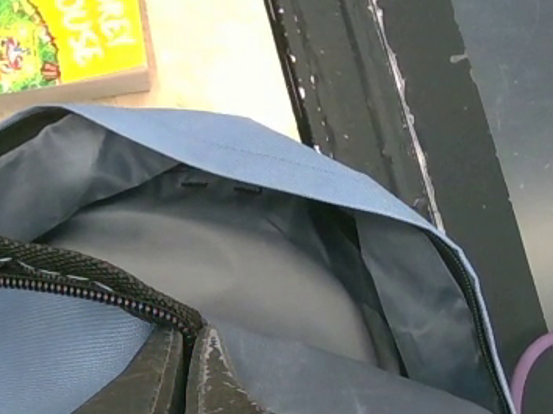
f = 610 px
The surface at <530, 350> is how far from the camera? ~35.9 centimetres
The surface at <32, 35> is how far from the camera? ~35.9 centimetres
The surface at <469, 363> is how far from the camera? ~31.6 centimetres
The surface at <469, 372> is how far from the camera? ~31.5 centimetres
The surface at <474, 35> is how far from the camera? ~41.1 centimetres
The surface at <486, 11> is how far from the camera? ~41.6 centimetres
